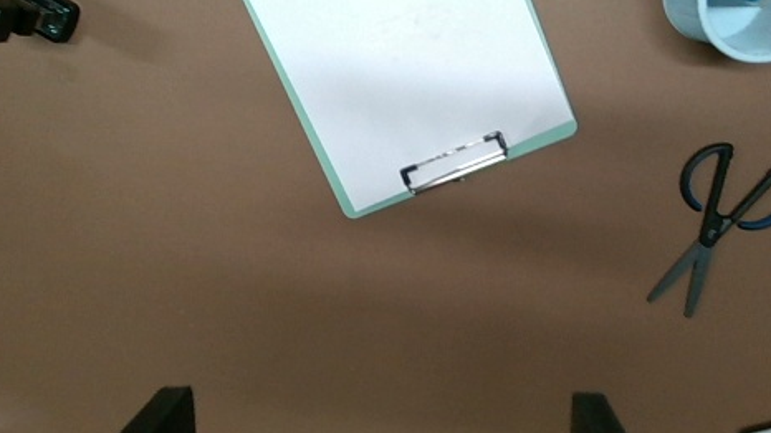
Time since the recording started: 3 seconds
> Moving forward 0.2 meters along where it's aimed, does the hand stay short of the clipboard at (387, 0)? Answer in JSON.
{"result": true}
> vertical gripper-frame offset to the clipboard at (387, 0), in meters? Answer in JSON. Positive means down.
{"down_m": -0.161}
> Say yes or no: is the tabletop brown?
Yes, the tabletop is brown.
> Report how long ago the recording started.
3 seconds ago
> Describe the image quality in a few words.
Slightly soft and grainy, dim lighting.
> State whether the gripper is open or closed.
The gripper is open.
